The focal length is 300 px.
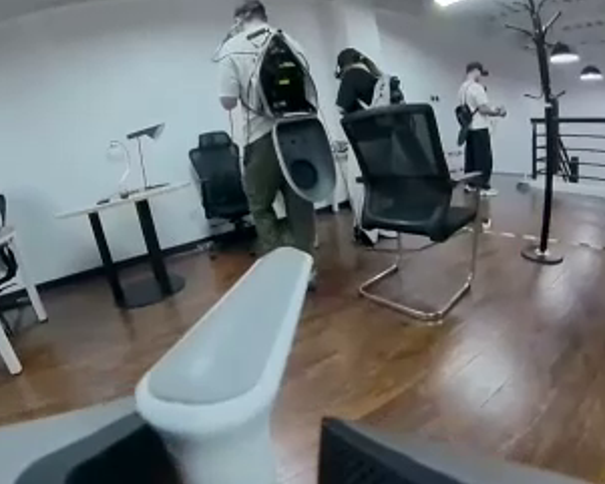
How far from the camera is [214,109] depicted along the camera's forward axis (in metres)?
2.692

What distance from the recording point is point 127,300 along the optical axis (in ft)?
6.106

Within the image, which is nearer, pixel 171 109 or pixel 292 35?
pixel 171 109

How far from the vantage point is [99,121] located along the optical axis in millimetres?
2161

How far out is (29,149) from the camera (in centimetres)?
188.1

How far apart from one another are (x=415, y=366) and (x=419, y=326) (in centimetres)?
27.5

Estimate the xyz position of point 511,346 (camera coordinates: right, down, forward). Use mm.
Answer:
(855, 410, 1099)

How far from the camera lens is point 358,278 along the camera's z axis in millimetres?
1878

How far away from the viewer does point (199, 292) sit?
1917 mm

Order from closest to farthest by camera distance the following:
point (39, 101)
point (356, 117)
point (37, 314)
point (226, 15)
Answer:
point (356, 117), point (37, 314), point (39, 101), point (226, 15)

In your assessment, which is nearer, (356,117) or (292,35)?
(356,117)

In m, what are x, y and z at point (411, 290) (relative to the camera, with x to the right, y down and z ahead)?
(0.603, 0.262, 1.652)

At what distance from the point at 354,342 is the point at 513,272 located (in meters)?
1.145

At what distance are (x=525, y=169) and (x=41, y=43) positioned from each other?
289.81 inches

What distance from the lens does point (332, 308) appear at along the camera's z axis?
1567mm

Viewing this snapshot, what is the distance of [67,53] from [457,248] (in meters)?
3.505

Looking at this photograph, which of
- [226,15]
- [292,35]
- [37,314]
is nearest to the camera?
[37,314]

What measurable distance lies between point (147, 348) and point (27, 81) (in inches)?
96.86

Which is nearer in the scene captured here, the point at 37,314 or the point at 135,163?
the point at 37,314

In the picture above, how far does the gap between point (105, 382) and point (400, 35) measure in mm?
4829

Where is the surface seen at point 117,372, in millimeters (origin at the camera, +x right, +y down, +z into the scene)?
(-827, 604, 1150)

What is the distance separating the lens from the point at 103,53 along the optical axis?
2.026 m

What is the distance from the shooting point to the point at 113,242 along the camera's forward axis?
96.30 inches
